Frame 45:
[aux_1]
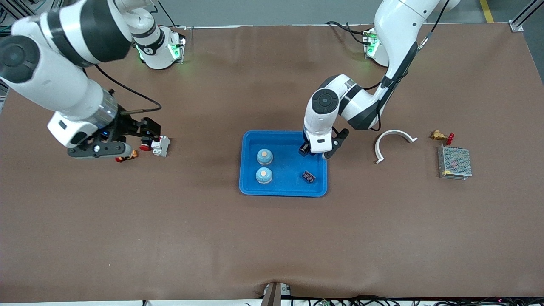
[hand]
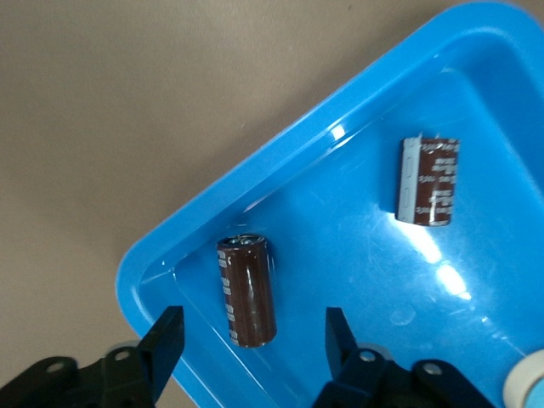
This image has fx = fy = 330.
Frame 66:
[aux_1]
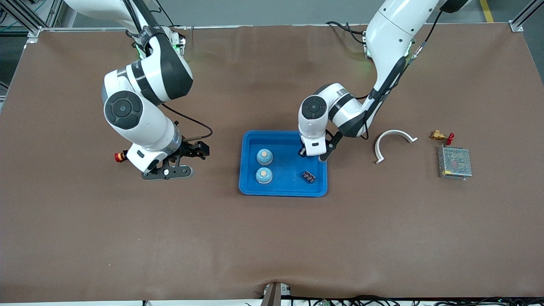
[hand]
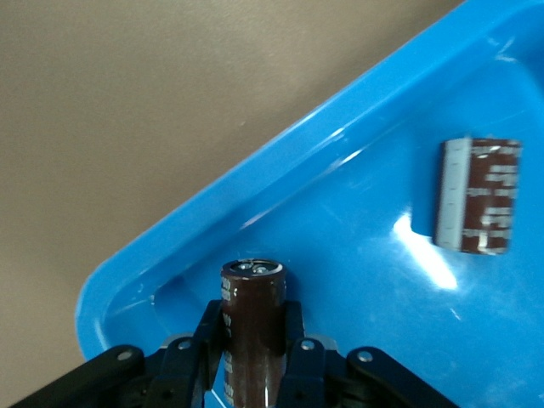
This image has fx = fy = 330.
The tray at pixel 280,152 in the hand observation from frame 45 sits 16.7 cm from the camera.
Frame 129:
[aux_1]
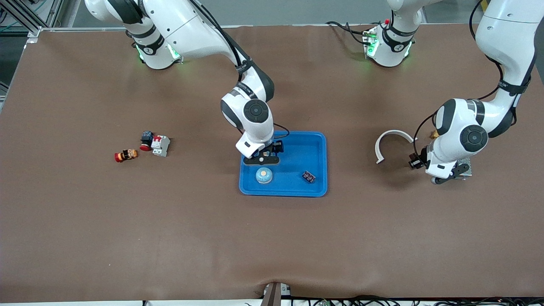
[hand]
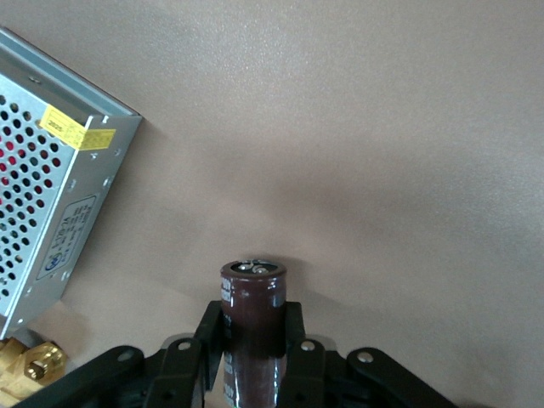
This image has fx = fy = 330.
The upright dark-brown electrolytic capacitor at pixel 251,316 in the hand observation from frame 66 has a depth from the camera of 13.8 cm.
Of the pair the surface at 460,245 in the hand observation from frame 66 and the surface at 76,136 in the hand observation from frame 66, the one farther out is the surface at 76,136 in the hand observation from frame 66.
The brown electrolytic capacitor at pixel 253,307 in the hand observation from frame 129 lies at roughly 13.8 cm from the camera.
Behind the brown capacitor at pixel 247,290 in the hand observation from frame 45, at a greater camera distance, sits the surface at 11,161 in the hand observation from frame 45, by 2.8 cm.
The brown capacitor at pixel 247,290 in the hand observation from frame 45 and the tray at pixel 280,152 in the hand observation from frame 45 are 7.8 cm apart.
